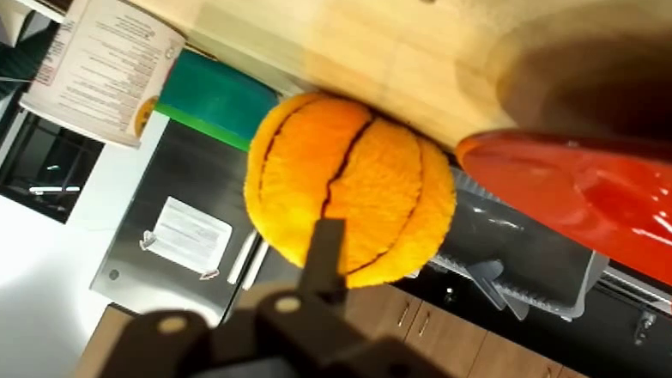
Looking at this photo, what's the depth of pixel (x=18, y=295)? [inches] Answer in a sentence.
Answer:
Relative to the camera, pixel (x=18, y=295) sits at a depth of 157.2 inches.
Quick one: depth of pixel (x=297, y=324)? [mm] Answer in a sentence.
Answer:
Pixel (x=297, y=324) lies at roughly 109 millimeters from the camera.
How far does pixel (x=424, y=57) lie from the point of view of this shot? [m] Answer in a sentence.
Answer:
Relative to the camera, pixel (x=424, y=57) sits at a depth of 0.217 meters.
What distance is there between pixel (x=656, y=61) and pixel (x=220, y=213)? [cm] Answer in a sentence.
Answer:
The 3D distance between pixel (x=656, y=61) and pixel (x=220, y=213) comes to 311.2 centimeters.
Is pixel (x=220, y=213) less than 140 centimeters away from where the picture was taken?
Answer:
no
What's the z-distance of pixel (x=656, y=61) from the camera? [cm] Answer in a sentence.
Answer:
The estimated depth of pixel (x=656, y=61) from the camera is 13.1 centimeters.
